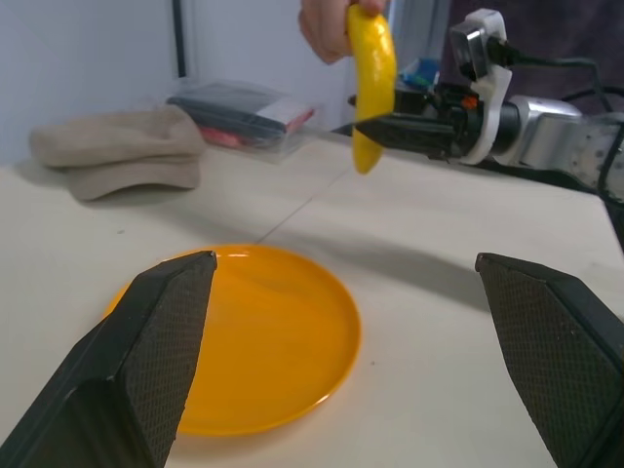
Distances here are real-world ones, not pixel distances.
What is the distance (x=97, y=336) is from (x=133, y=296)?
10mm

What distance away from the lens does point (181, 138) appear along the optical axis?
0.538 meters

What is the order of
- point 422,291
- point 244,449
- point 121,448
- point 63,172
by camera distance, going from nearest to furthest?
point 121,448
point 244,449
point 422,291
point 63,172

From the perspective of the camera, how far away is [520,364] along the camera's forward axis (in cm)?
8.1

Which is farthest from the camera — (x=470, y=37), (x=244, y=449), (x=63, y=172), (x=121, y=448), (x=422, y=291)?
(x=63, y=172)

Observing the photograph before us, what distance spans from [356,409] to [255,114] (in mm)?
517

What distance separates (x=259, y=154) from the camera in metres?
0.643

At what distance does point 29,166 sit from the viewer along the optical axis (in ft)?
1.730

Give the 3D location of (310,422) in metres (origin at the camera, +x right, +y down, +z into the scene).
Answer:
(-0.001, 0.122, 0.249)

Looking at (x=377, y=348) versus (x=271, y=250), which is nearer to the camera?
(x=377, y=348)

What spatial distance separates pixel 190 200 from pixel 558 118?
15.92 inches

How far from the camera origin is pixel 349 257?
1.368ft

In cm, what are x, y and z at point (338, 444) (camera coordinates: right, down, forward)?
(1.6, 13.0, 23.9)

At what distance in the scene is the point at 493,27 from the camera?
29.0cm

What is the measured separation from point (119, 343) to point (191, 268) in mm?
27

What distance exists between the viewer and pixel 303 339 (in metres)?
0.305

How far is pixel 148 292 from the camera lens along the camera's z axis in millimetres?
71

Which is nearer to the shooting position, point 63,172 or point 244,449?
point 244,449

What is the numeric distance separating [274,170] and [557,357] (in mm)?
569

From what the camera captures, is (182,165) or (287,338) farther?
(182,165)

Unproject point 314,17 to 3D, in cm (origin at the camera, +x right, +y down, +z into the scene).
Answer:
(0.1, -19.1, 33.4)

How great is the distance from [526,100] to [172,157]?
41.5 cm

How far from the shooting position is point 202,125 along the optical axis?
0.658 metres
